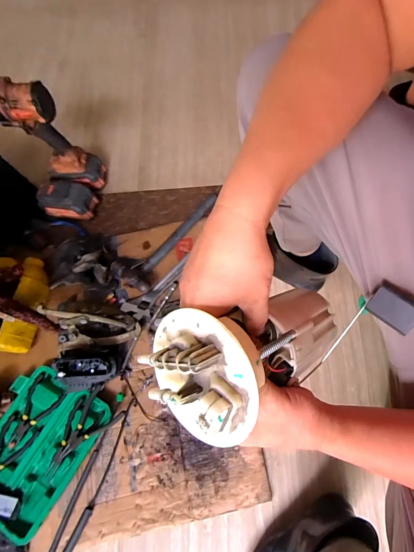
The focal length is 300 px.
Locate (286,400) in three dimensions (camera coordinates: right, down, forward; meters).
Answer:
(0.074, 0.114, 0.254)

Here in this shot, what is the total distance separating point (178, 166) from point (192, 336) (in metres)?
0.807

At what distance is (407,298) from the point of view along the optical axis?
0.285 m

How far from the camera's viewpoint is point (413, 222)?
31.2 cm

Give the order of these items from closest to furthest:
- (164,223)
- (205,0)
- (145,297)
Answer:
(145,297) < (164,223) < (205,0)

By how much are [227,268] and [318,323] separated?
0.153 metres

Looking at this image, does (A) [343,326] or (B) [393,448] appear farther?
(A) [343,326]

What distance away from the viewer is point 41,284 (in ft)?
2.667

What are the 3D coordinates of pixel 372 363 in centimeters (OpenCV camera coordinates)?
(42.8, 22.5, 69.2)

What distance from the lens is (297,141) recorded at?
0.237 meters

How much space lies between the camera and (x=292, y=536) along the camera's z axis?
498 millimetres

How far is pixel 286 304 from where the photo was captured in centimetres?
32.5

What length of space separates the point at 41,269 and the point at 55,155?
315mm

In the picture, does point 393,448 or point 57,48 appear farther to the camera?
point 57,48

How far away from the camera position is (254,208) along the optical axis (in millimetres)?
232

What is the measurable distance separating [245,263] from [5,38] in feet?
5.175

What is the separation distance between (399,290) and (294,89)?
8.52 inches

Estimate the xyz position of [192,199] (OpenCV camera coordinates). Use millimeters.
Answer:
(-27, -208, 900)

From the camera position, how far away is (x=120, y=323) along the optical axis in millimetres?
753

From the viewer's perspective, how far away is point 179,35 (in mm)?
1219

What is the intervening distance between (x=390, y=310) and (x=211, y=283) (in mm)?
199

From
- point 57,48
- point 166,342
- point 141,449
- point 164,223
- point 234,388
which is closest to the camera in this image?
point 234,388

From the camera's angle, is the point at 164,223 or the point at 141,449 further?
the point at 164,223
